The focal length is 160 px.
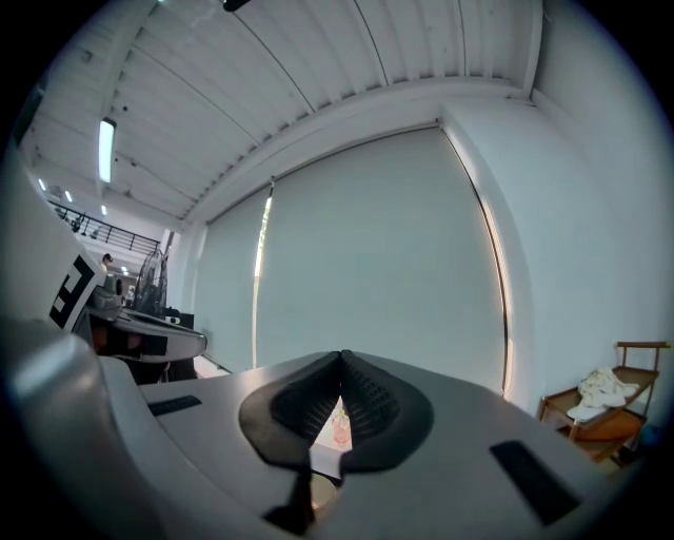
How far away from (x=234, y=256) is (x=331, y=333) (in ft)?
5.484

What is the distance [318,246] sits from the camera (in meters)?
1.343

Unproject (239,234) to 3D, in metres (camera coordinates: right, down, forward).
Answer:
(-1.357, -0.487, 1.971)

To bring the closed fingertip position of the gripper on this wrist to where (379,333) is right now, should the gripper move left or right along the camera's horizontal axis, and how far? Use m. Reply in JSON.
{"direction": "right", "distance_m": 0.276}

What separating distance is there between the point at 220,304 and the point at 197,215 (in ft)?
7.384

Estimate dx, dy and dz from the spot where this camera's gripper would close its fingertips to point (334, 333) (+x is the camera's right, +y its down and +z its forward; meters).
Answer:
(-0.021, 0.407, 1.001)

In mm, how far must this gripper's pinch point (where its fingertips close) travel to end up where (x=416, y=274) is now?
1006

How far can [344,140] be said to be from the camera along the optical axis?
1457 millimetres

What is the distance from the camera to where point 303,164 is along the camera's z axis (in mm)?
1723

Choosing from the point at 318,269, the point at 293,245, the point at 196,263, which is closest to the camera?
the point at 318,269

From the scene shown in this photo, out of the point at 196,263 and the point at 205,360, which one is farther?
the point at 196,263

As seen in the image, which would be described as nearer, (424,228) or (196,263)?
(424,228)

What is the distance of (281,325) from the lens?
132.1 cm

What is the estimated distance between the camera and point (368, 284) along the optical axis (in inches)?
42.98

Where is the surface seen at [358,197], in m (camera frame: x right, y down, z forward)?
(0.174, -0.618, 1.290)

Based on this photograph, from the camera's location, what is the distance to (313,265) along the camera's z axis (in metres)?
1.322

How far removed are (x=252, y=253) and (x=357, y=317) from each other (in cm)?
141.6

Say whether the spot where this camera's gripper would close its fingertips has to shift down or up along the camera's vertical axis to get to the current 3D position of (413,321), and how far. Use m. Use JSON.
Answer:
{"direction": "down", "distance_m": 0.265}

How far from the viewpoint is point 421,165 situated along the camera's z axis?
1113mm

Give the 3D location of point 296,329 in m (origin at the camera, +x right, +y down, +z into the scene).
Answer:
(-0.343, 0.489, 1.247)

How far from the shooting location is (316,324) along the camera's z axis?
1.185 meters

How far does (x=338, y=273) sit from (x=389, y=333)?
1.826 ft

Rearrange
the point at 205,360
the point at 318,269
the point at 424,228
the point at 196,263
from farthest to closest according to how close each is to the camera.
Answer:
the point at 196,263 → the point at 205,360 → the point at 318,269 → the point at 424,228

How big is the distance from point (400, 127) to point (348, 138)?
566mm

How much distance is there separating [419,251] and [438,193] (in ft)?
1.620

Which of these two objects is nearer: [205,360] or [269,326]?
[269,326]

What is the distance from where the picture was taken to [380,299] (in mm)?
1033
